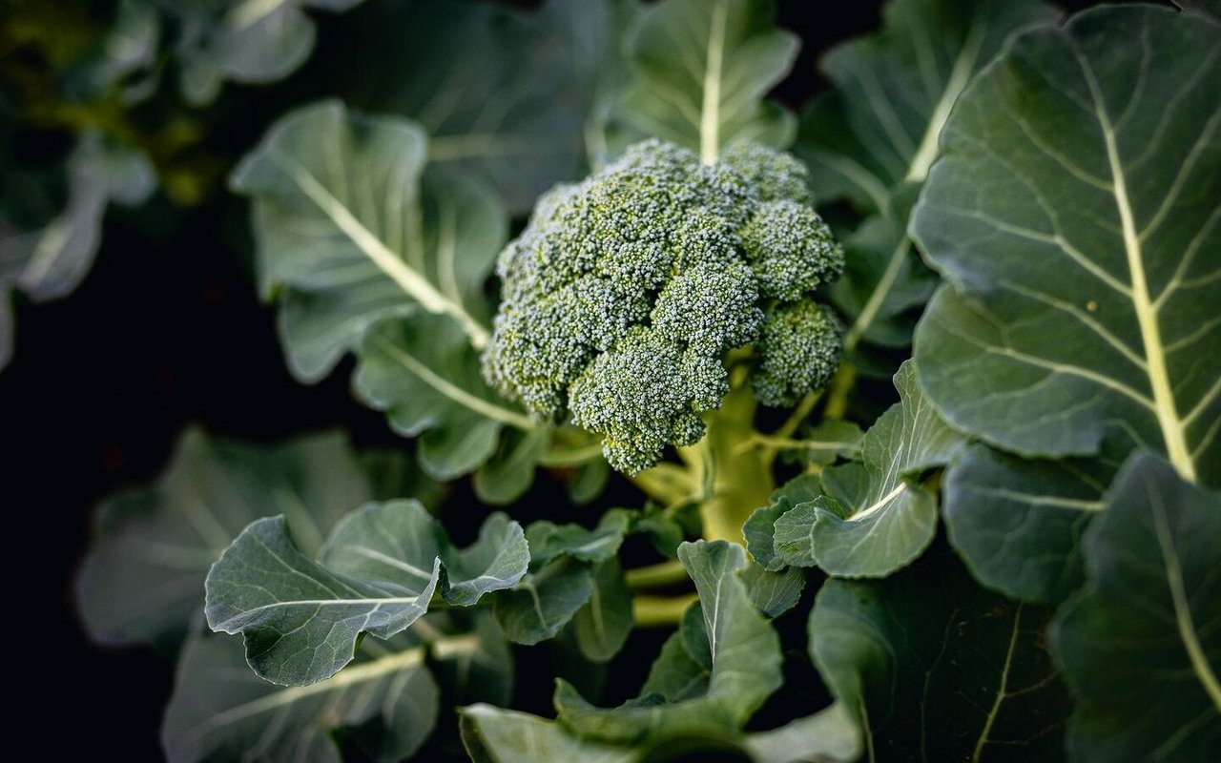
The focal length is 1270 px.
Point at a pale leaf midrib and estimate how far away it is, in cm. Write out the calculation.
Pixel: (1142, 298)
Endpoints: (1080, 56), (1189, 481)
Size in pixels = √((1189 - 1080)² + (481 - 56)²) = 439 px
Physical size ≈ 11.6 cm
Distance from the camera = focal length · physical size / size in pixels = 1270 · 11.6 / 439 = 33.6 cm
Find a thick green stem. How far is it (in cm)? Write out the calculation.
Pixel: (731, 465)
Endpoints: (725, 539), (736, 369)
Size in pixels = √((736 - 725)² + (539 - 369)²) = 170 px
Physical size ≈ 5.9 cm
Distance from the camera = focal length · physical size / size in pixels = 1270 · 5.9 / 170 = 44.1 cm
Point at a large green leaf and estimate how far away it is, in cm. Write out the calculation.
Pixel: (386, 281)
Endpoints: (295, 113), (507, 497)
Size in pixels = √((507 - 295)² + (497 - 113)²) = 439 px
Physical size ≈ 17.2 cm
Distance from the camera = focal length · physical size / size in pixels = 1270 · 17.2 / 439 = 49.8 cm
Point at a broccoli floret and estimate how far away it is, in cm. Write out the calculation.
Pixel: (664, 296)
Endpoints: (486, 376), (820, 222)
Size in pixels = √((820 - 486)² + (376 - 222)²) = 368 px
Physical size ≈ 11.7 cm
Distance from the camera = focal length · physical size / size in pixels = 1270 · 11.7 / 368 = 40.4 cm
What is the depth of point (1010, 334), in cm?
33.9
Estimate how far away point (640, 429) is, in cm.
39.4
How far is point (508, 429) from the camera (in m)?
0.470
